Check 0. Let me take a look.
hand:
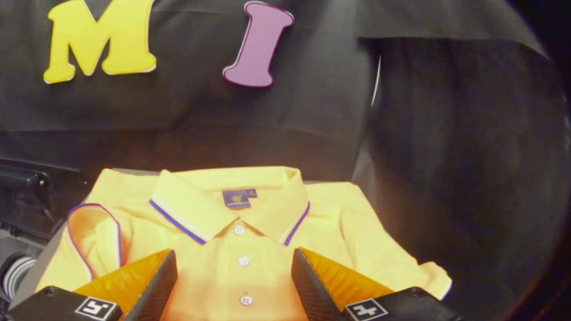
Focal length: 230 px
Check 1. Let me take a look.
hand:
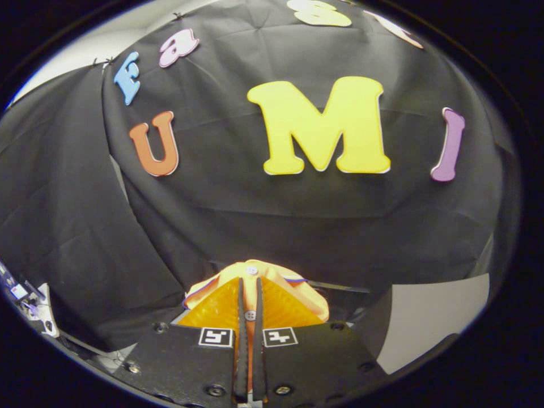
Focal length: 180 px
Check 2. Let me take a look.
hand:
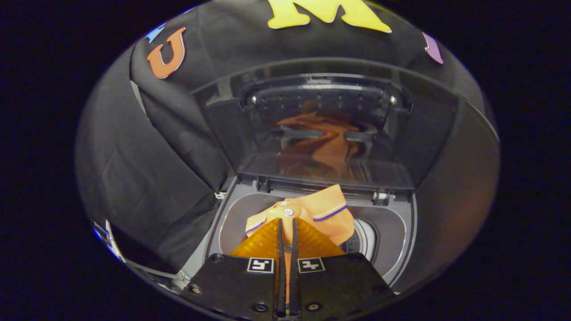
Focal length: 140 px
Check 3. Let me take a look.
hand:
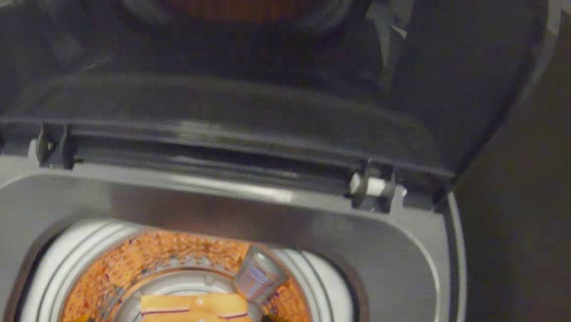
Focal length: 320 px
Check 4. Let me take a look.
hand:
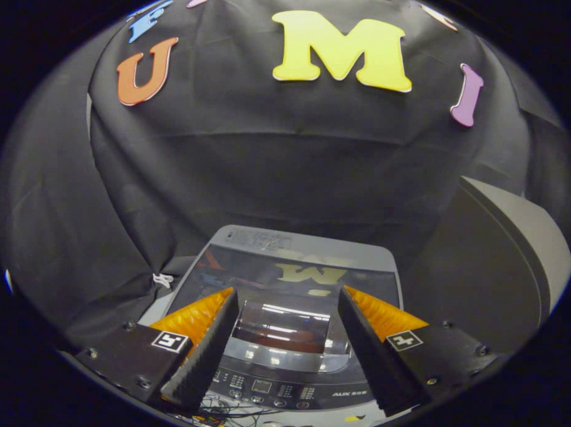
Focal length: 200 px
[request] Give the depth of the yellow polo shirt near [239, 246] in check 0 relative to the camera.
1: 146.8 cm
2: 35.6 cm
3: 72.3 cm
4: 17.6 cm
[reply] 4
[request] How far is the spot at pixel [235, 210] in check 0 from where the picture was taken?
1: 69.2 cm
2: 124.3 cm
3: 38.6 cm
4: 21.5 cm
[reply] 4
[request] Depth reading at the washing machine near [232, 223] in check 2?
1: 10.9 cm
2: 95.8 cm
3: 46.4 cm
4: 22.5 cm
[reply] 4
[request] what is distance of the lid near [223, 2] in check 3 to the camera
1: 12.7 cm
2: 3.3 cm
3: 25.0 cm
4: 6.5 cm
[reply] 1
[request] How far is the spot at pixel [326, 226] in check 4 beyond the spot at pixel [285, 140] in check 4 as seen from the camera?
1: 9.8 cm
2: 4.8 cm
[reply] 1
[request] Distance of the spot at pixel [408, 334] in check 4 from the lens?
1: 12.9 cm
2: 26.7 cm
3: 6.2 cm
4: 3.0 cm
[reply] 3
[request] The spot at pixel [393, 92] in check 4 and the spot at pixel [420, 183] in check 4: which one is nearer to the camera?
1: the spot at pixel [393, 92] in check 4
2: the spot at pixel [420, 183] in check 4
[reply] 1
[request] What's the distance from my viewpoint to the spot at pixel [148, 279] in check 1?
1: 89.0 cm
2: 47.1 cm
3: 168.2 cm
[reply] 1
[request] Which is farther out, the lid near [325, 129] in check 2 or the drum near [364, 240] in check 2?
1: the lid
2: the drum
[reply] 2
